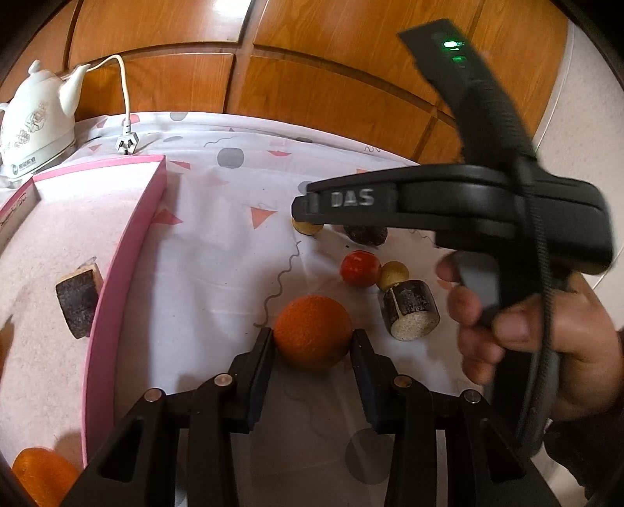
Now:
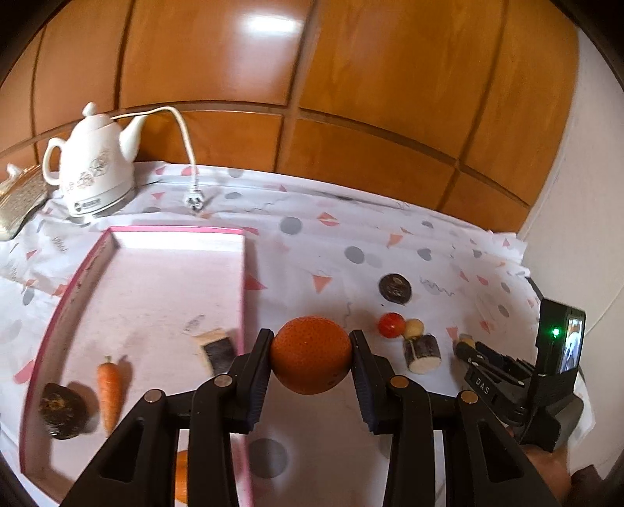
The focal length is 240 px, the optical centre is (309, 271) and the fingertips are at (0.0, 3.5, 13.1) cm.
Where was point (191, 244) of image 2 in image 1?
[109, 183]
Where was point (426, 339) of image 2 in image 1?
[414, 285]
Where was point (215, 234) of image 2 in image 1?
[131, 166]
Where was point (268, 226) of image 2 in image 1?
[203, 159]
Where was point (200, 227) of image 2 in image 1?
[116, 159]
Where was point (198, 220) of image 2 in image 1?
[120, 157]
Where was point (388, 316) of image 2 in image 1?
[354, 256]
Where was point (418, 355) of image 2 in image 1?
[405, 309]
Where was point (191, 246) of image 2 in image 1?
[108, 185]
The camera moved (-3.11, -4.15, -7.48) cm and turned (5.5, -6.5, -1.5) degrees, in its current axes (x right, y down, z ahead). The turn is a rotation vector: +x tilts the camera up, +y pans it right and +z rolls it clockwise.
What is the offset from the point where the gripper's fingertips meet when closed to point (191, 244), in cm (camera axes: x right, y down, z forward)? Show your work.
Match in image 1: (109, 183)
Lens distortion: too large to triangulate
Depth by eye ≈ 25.7 cm
Right of the camera ≈ -13.9 cm
Down from the camera ≈ -3.2 cm
Offset = (right, down, depth) - fingertips = (-13.9, -3.2, 25.7) - (0.0, 3.5, 13.1) = (-13.9, -6.7, 12.6) cm
Between the fingers? no
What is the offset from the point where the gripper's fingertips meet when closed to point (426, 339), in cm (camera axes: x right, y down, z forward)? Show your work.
Match in image 1: (414, 285)
Lens distortion: too large to triangulate
Depth by eye ≈ 20.8 cm
Right of the camera ≈ 11.4 cm
Down from the camera ≈ 6.6 cm
Offset = (right, down, depth) - fingertips = (11.4, 6.6, 20.8) - (0.0, 3.5, 13.1) = (11.4, 3.1, 7.7) cm
Between the fingers? no
